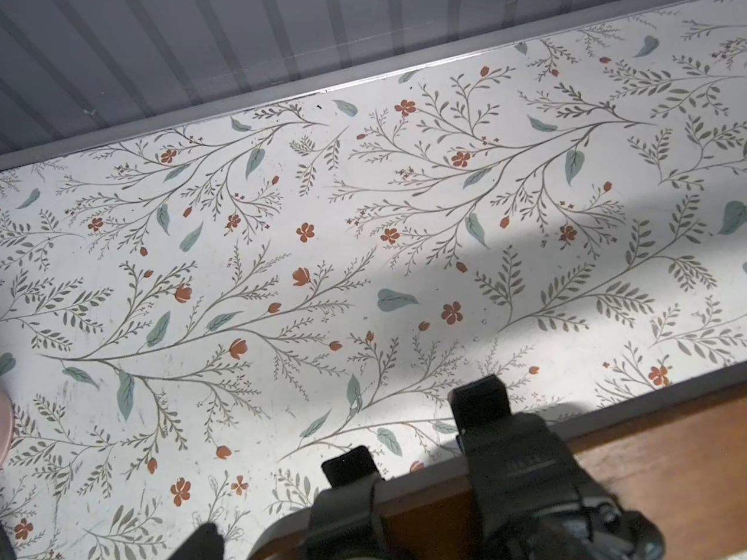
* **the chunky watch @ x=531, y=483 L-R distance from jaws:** Right 0.044 m
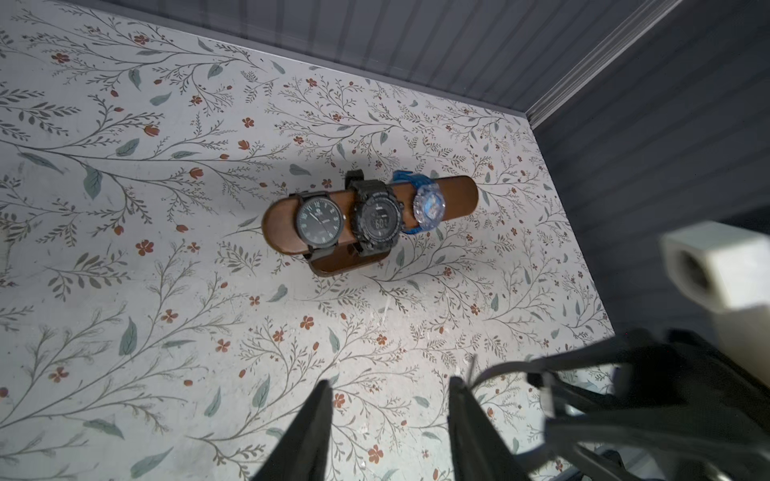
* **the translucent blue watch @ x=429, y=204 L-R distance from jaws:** Right 0.045 m
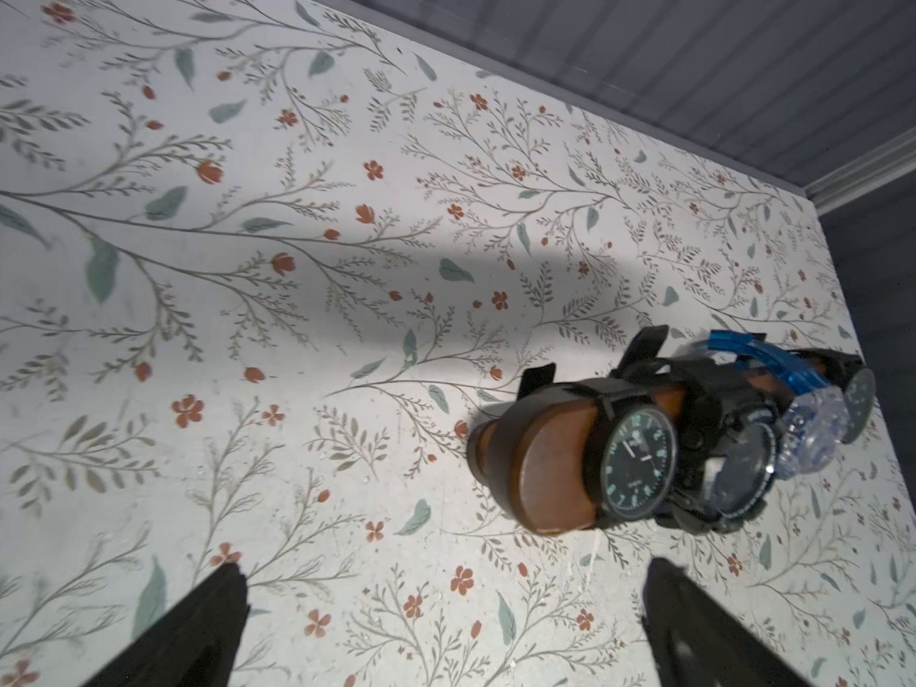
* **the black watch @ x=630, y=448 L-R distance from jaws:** Right 0.067 m
